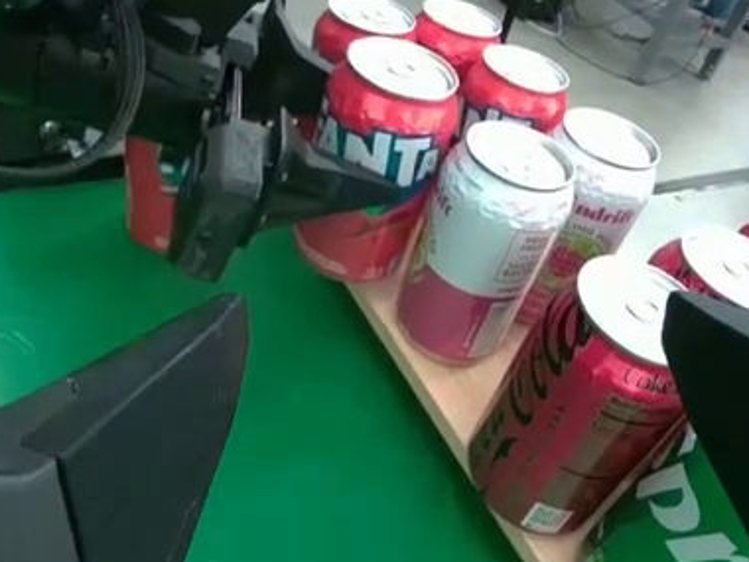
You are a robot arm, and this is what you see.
For a straight-on approach to the red Coca-Cola can at (582, 415), shift the end effector 52 mm to the right and 94 mm down.
Straight-line range from the fingertips to the red cola can at (726, 269): 202 mm.
The remaining forward travel before the fingers are even with the red Coca-Cola can at (582, 415) is 96 mm.
